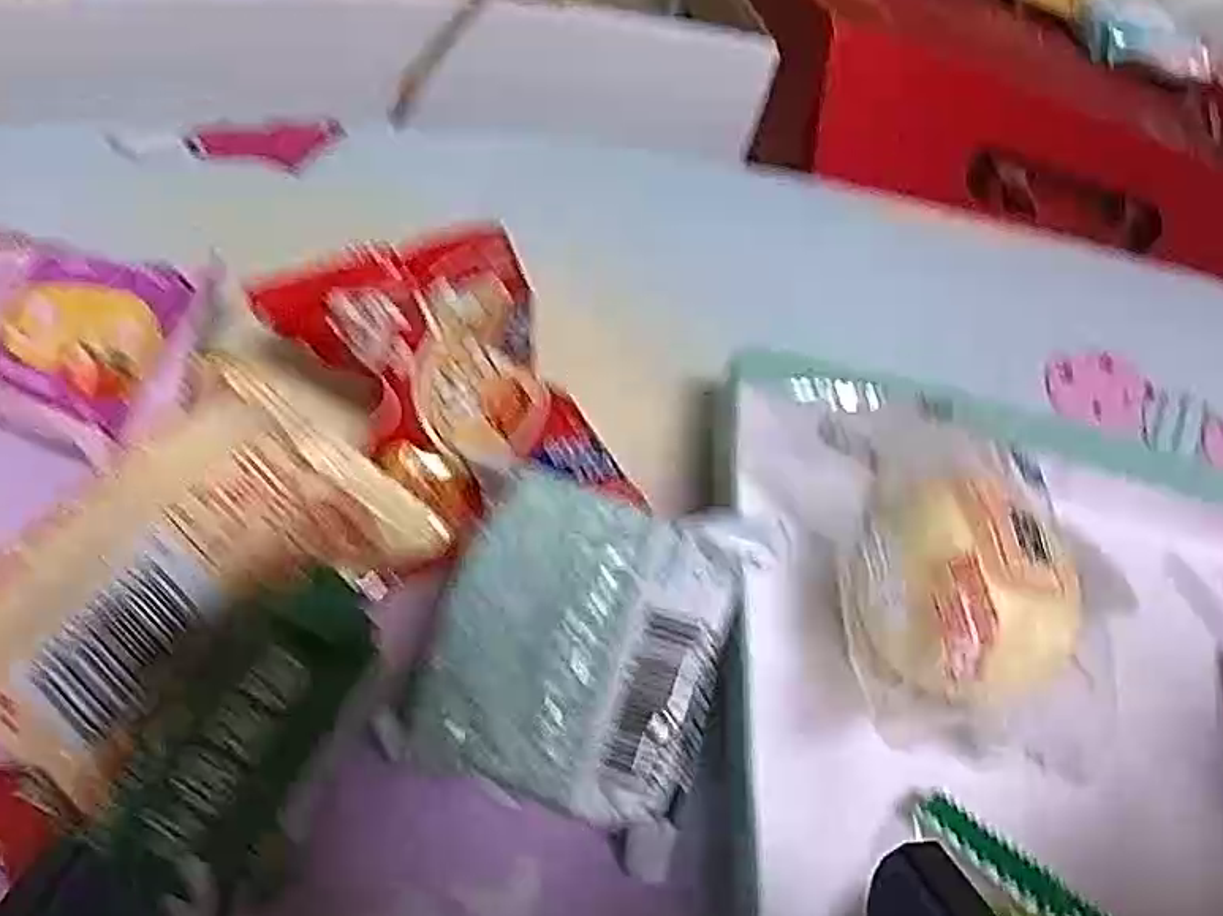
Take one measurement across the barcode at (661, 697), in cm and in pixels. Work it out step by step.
Physical size: about 3.2 cm
Edges: (638, 787), (683, 615)
Size in the image = sqrt((683 - 638)^2 + (787 - 615)^2) = 178 px
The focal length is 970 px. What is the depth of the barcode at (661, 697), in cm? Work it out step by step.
Distance = focal length * physical size / size in the image = 970 * 3.2 / 178 = 17.4 cm
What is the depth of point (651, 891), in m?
0.185
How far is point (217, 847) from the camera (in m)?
0.142
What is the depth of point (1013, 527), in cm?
19.6
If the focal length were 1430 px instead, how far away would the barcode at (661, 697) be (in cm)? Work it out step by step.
Distance = focal length * physical size / size in the image = 1430 * 3.2 / 178 = 25.7 cm
